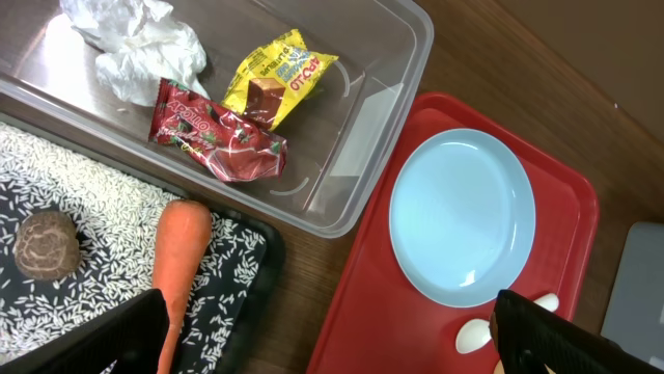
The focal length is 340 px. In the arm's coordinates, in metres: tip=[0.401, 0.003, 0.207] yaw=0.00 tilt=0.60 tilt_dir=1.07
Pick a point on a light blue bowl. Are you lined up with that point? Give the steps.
Light blue bowl: pixel (462, 204)
Spot straight below the gripper: (255, 238)
Gap right in the picture: about 0.223 m
Gap up in the picture: about 0.033 m
Picture right, in the arm's axes = (cos(yaw), sin(yaw)) = (cos(0.00), sin(0.00)) = (1.000, 0.000)
Picture up, in the arm's axes = (-sin(yaw), cos(yaw)) = (0.000, 1.000)
Move = gap right * picture right + gap up * picture up = 0.223 * (1.000, 0.000) + 0.033 * (0.000, 1.000) = (0.223, 0.033) m
Target = tip + move = (0.401, 0.003) + (0.223, 0.033) = (0.624, 0.036) m
Length of the move = sqrt(0.223^2 + 0.033^2) = 0.225 m
Lined up (within 0.02 m)? 0.225 >= 0.02, so no
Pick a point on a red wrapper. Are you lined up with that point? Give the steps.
Red wrapper: pixel (236, 149)
Spot straight below the gripper: (255, 238)
Gap right in the picture: about -0.020 m
Gap up in the picture: about 0.073 m
Picture right, in the arm's axes = (cos(yaw), sin(yaw)) = (cos(0.00), sin(0.00)) = (1.000, 0.000)
Picture up, in the arm's axes = (-sin(yaw), cos(yaw)) = (0.000, 1.000)
Move = gap right * picture right + gap up * picture up = -0.020 * (1.000, 0.000) + 0.073 * (0.000, 1.000) = (-0.020, 0.073) m
Target = tip + move = (0.401, 0.003) + (-0.020, 0.073) = (0.381, 0.076) m
Length of the move = sqrt((-0.020)^2 + 0.073^2) = 0.076 m
Lined up (within 0.02 m)? 0.076 >= 0.02, so no
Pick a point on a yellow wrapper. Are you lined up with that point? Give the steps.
Yellow wrapper: pixel (282, 69)
Spot straight below the gripper: (255, 238)
Gap right in the picture: about 0.015 m
Gap up in the picture: about 0.141 m
Picture right, in the arm's axes = (cos(yaw), sin(yaw)) = (cos(0.00), sin(0.00)) = (1.000, 0.000)
Picture up, in the arm's axes = (-sin(yaw), cos(yaw)) = (0.000, 1.000)
Move = gap right * picture right + gap up * picture up = 0.015 * (1.000, 0.000) + 0.141 * (0.000, 1.000) = (0.015, 0.141) m
Target = tip + move = (0.401, 0.003) + (0.015, 0.141) = (0.416, 0.144) m
Length of the move = sqrt(0.015^2 + 0.141^2) = 0.142 m
Lined up (within 0.02 m)? 0.142 >= 0.02, so no
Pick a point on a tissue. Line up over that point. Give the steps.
Tissue: pixel (150, 46)
Spot straight below the gripper: (255, 238)
Gap right in the picture: about -0.083 m
Gap up in the picture: about 0.145 m
Picture right, in the arm's axes = (cos(yaw), sin(yaw)) = (cos(0.00), sin(0.00)) = (1.000, 0.000)
Picture up, in the arm's axes = (-sin(yaw), cos(yaw)) = (0.000, 1.000)
Move = gap right * picture right + gap up * picture up = -0.083 * (1.000, 0.000) + 0.145 * (0.000, 1.000) = (-0.083, 0.145) m
Target = tip + move = (0.401, 0.003) + (-0.083, 0.145) = (0.318, 0.148) m
Length of the move = sqrt((-0.083)^2 + 0.145^2) = 0.167 m
Lined up before moving (within 0.02 m)? 0.167 >= 0.02, so no
